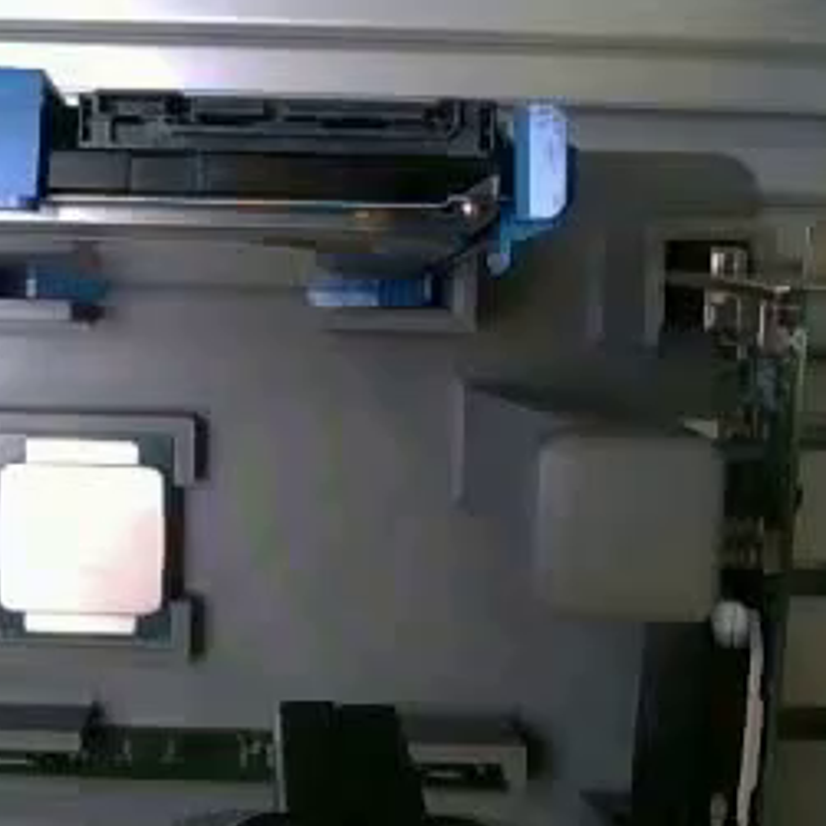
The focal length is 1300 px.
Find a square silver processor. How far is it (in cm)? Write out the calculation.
Position in the image: (80, 524)
Edges: (82, 465), (82, 617)
Apparent size = 617 - 465 = 152 px
Real size ≈ 3.8 cm
Distance from the camera = focal length * real size / apparent size = 1300 * 3.8 / 152 = 32.5 cm
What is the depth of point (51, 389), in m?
0.337
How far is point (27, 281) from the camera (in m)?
0.307
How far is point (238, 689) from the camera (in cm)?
33.9
